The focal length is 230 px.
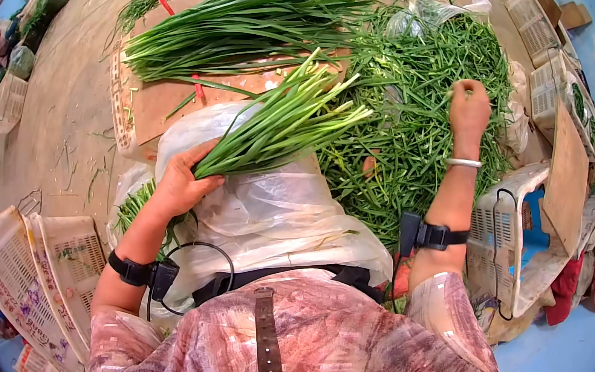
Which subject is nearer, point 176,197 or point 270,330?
point 270,330

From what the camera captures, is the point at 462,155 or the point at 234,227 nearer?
the point at 462,155

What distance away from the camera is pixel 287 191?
350mm

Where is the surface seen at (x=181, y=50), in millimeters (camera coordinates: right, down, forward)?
(-229, -265, 355)

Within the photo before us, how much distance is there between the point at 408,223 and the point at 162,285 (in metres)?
0.386

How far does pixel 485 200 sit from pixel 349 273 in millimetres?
621

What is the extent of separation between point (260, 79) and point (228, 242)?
30.4 cm

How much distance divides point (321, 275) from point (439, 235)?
0.190 meters

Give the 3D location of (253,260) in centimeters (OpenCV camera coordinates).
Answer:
(-7.0, 11.8, 34.7)

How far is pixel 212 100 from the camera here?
40.5cm

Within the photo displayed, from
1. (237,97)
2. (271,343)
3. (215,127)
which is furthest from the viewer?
(237,97)

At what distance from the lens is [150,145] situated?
0.451 m

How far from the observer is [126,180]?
2.427 feet

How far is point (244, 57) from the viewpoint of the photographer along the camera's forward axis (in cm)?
39.9

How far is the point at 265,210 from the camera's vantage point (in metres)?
0.352

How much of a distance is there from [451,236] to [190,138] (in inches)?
16.84

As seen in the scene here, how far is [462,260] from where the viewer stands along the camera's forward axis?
0.269 metres

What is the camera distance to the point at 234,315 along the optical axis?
0.694 feet

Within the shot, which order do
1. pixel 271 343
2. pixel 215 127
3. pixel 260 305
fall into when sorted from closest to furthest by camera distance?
1. pixel 271 343
2. pixel 260 305
3. pixel 215 127

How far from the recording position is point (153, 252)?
0.903 ft

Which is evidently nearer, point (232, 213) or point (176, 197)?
point (176, 197)

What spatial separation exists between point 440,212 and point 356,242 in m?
0.158

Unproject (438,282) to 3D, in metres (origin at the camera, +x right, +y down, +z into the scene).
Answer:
(0.179, 0.124, 0.236)
